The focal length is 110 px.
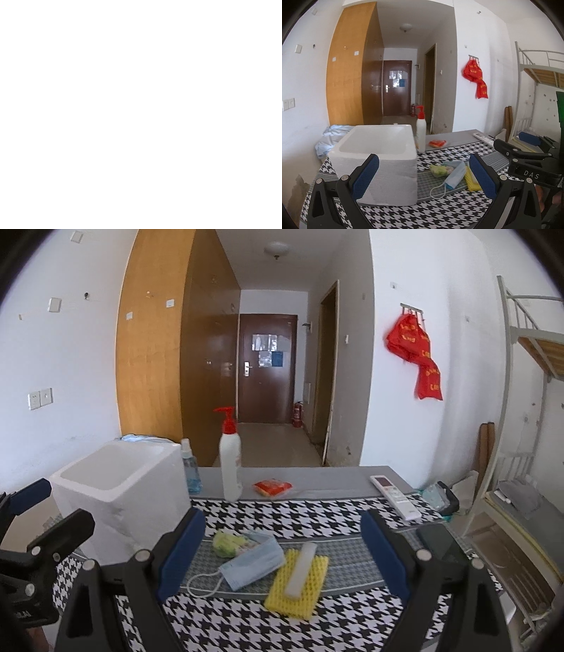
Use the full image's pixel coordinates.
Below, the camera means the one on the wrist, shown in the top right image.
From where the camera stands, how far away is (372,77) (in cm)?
180.1

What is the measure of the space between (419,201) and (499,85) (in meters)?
2.195

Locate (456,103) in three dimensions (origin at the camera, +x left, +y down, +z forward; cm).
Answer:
(-46.5, -26.9, 146.7)

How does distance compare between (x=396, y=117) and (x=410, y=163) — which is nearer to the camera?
(x=410, y=163)

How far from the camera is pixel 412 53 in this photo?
131.92 inches

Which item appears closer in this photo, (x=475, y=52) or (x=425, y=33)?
(x=475, y=52)

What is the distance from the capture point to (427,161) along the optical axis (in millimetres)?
405

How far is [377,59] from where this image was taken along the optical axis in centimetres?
215.2

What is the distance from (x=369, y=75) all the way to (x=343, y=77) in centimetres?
56.7

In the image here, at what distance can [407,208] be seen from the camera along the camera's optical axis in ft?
0.672

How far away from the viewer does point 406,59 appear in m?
3.379

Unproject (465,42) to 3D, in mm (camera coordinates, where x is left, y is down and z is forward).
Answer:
(-620, -1194, 1209)

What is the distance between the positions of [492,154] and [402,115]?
365.9cm

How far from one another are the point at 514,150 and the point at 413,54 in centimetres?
416.4

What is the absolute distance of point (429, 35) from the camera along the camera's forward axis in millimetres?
2113

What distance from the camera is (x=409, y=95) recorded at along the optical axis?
150.30 inches

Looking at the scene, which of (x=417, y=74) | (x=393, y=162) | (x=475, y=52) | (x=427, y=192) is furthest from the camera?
(x=417, y=74)

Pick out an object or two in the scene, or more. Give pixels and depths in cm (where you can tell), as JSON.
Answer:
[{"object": "green-yellow soft packet", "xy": [440, 170], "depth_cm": 30.8}, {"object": "blue face mask", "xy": [455, 176], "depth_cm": 29.0}, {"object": "yellow sponge", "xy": [470, 179], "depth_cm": 28.3}, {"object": "white foam box", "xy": [380, 156]}]
